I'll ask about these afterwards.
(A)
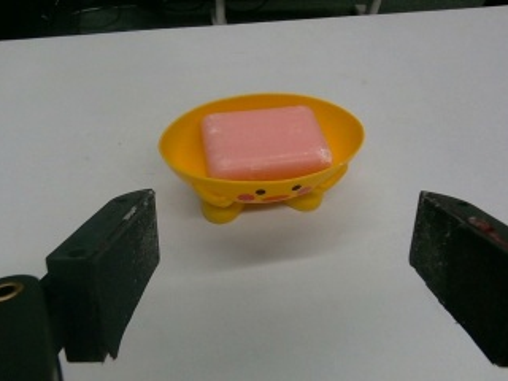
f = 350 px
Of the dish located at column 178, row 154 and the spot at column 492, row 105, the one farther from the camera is the spot at column 492, row 105.
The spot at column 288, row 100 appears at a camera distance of 238 mm.
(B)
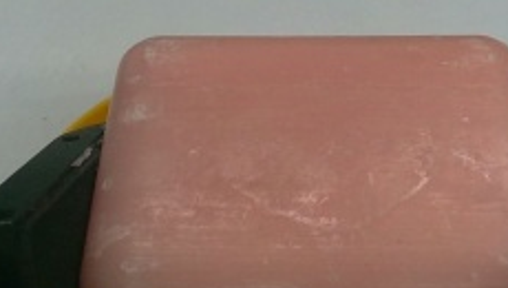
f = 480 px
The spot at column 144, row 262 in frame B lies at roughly 69 mm from the camera.
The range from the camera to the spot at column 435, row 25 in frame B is 203 mm.
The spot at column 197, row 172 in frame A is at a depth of 224 mm.
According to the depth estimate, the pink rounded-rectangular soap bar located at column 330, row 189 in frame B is 72 mm from the camera.
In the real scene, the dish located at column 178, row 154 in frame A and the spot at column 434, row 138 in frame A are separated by 223 mm, point to point.
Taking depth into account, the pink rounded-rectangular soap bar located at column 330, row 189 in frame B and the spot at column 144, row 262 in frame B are 29 mm apart.
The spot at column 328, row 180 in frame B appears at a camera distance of 73 mm.
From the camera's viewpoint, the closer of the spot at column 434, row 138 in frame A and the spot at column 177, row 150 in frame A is the spot at column 177, row 150 in frame A.
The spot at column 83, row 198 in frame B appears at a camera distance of 76 mm.
